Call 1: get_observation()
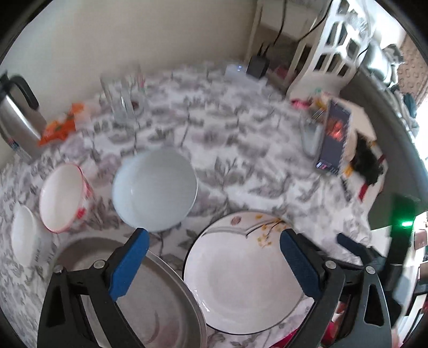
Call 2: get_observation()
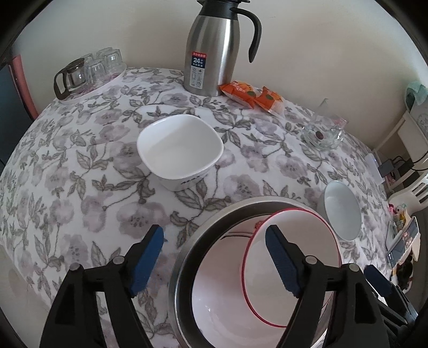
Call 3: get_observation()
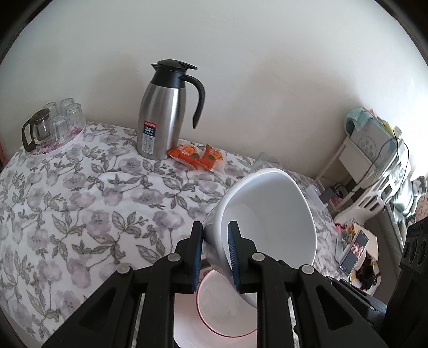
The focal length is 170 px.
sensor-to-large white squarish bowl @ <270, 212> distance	17.0 centimeters
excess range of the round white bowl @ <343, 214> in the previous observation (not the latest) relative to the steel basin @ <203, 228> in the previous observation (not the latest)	7.9 centimeters
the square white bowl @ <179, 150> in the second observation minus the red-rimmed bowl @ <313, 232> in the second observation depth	12.6 centimeters
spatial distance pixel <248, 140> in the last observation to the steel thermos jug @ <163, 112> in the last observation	35.6 centimeters
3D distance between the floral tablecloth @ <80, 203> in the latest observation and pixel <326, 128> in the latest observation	89.6 centimeters
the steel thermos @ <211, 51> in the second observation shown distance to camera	27.2 centimeters
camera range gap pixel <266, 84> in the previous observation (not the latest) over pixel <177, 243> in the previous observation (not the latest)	24.0 centimeters
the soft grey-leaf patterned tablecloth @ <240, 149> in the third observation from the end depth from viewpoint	29.4 centimeters
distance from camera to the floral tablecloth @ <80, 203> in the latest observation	27.8 centimeters
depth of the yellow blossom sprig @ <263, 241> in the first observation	23.1 centimeters
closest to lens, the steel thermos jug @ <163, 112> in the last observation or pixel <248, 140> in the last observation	The steel thermos jug @ <163, 112> in the last observation
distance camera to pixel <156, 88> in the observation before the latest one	37.2 centimeters
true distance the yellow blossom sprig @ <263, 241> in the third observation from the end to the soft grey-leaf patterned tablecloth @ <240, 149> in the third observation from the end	16.5 centimeters
